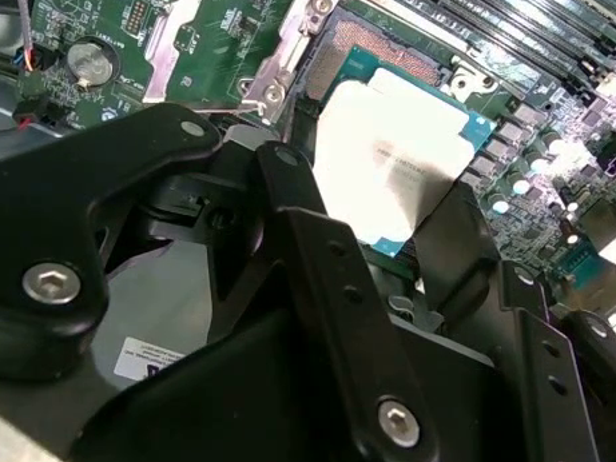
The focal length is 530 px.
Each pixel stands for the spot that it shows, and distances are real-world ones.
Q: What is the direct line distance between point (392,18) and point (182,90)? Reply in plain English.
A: The vector from point (392,18) to point (182,90) has a length of 102mm.
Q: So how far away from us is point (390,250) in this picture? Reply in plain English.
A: The camera's distance to point (390,250) comes out to 166mm.
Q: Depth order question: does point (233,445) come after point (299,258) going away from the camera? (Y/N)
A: N
